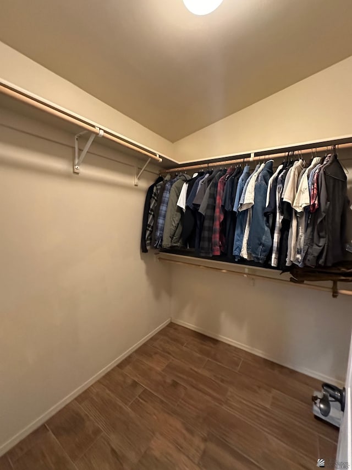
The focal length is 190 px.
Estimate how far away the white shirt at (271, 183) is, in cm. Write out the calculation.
Edges: (282, 164), (265, 207)
Actual size ≈ 33.4 cm
Size in pixels = √((282 - 265)² + (207 - 164)²) = 46 px
Depth = focal length · actual size / size in pixels = 190 · 33.4 / 46 = 138.0 cm
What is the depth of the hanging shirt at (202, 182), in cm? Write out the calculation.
Edges: (208, 173), (195, 193)
Actual size ≈ 21.1 cm
Size in pixels = √((208 - 195)² + (193 - 173)²) = 24 px
Depth = focal length · actual size / size in pixels = 190 · 21.1 / 24 = 167.0 cm
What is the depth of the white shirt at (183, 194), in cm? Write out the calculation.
Edges: (197, 172), (183, 211)
Actual size ≈ 38.2 cm
Size in pixels = √((197 - 183)² + (211 - 172)²) = 41 px
Depth = focal length · actual size / size in pixels = 190 · 38.2 / 41 = 177.0 cm
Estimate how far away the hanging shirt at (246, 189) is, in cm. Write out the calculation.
Edges: (256, 166), (240, 211)
Actual size ≈ 37.1 cm
Size in pixels = √((256 - 240)² + (211 - 166)²) = 48 px
Depth = focal length · actual size / size in pixels = 190 · 37.1 / 48 = 146.9 cm
